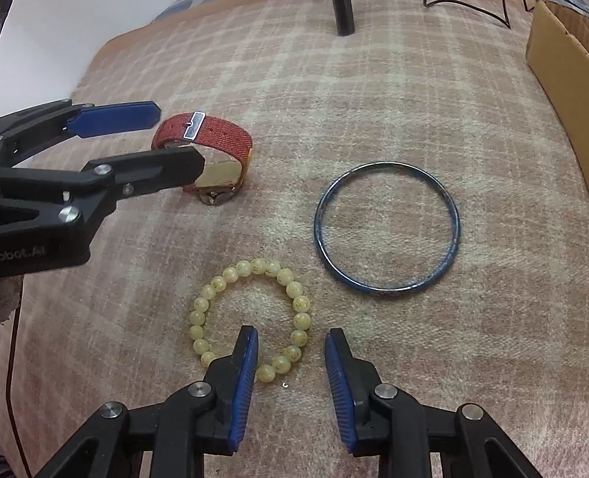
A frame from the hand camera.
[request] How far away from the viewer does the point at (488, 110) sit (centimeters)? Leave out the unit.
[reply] 14.4
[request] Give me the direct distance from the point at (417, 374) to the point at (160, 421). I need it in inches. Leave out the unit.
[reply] 3.9
